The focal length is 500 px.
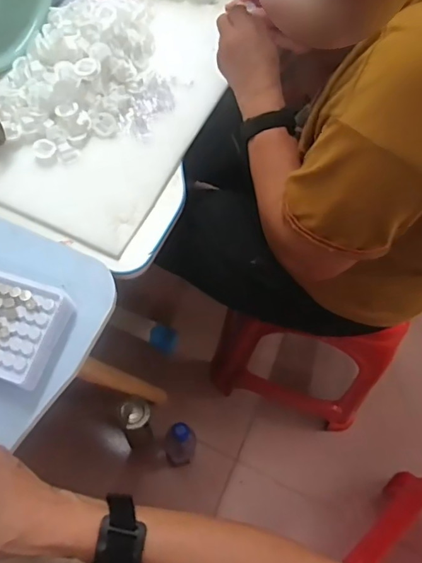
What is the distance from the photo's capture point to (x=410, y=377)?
1.346 m

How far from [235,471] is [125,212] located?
0.710m

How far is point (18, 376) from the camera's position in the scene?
451 millimetres

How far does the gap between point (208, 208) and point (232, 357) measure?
0.468m

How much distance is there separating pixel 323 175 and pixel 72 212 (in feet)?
1.071

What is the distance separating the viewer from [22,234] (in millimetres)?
563

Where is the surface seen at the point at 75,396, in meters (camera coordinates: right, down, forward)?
(-0.305, 0.255, 1.112)

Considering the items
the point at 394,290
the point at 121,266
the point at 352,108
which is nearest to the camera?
the point at 352,108

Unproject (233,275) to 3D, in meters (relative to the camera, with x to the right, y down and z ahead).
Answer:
(0.031, -0.011, 0.735)

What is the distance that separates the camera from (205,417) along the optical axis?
45.12 inches

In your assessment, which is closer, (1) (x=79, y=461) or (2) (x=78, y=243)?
(2) (x=78, y=243)

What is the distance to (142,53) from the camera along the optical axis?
0.766 m

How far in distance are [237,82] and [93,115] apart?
0.214 m

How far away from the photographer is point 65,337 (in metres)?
0.496

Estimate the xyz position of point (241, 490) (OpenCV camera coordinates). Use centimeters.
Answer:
(6.0, 44.2, 110.9)

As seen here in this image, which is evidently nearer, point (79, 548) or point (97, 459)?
point (79, 548)

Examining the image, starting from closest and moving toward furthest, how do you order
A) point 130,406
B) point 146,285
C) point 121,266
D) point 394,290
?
point 121,266 < point 394,290 < point 130,406 < point 146,285

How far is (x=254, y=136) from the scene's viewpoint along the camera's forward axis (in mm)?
624

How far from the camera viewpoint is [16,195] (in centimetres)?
64.0

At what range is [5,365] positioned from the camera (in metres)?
0.457

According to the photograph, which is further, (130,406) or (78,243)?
(130,406)

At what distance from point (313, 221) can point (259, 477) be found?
2.520 feet

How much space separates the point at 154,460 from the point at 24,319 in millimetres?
750
